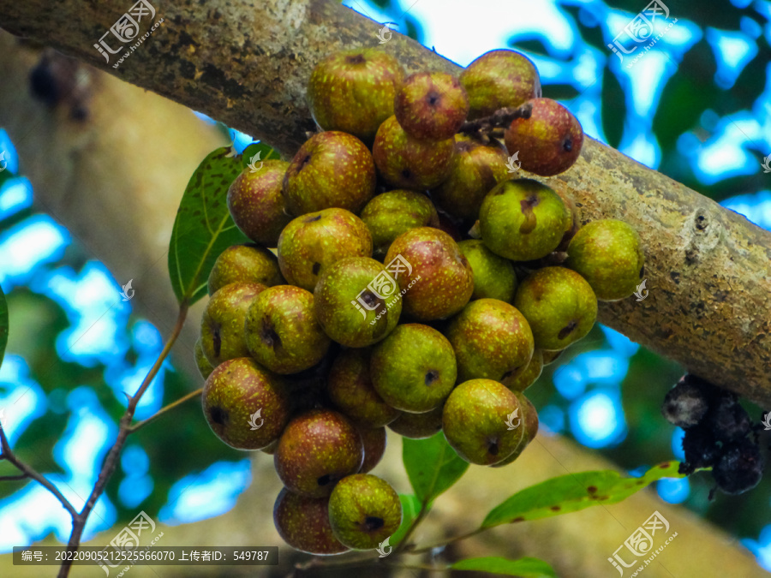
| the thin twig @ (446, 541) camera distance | 38.6cm |
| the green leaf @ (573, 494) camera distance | 38.3cm |
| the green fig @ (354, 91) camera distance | 29.7cm |
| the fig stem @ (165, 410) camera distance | 36.1cm |
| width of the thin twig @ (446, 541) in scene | 0.2cm |
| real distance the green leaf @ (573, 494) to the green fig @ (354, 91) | 18.1cm |
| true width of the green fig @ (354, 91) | 3.0cm |
